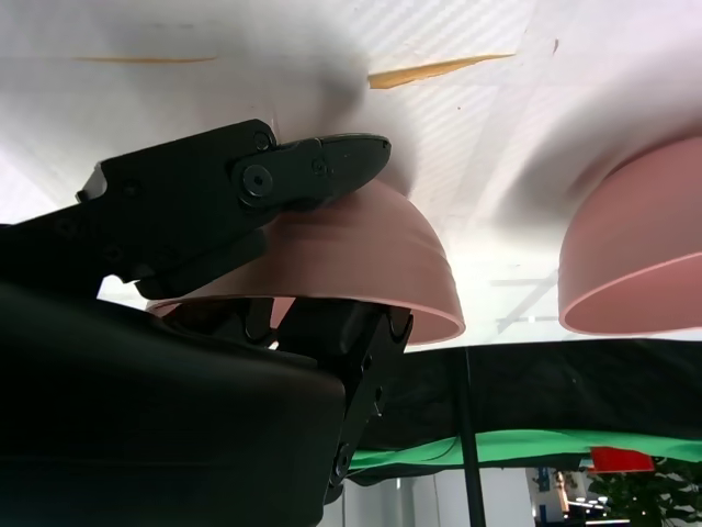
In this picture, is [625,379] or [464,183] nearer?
[464,183]

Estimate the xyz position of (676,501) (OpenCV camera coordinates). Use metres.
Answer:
(2.087, 1.524, 2.771)

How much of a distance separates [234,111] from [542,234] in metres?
0.194

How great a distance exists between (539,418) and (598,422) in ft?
0.316

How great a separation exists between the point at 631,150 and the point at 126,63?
0.200 m

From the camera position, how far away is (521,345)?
0.767 m

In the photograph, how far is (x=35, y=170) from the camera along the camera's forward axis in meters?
0.170

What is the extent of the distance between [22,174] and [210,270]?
140 mm

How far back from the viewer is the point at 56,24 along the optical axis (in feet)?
0.380

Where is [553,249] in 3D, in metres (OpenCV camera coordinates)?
(0.131, -0.011, 0.282)

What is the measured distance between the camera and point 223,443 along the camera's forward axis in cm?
6.7

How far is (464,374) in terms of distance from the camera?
0.768 meters

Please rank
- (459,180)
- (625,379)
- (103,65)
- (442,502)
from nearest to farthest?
(103,65), (459,180), (625,379), (442,502)

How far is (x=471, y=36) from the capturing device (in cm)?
13.0

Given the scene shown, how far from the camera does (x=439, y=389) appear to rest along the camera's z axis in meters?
0.794

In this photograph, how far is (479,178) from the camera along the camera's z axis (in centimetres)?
20.0

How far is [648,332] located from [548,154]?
0.352 feet

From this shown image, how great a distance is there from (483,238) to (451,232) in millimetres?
24

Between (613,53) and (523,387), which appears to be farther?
(523,387)

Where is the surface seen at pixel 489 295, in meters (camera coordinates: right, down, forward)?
(0.111, 0.025, 0.355)

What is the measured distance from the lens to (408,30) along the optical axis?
4.99 inches

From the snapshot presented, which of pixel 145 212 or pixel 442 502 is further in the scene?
pixel 442 502

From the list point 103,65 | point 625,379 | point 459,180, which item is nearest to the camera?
point 103,65
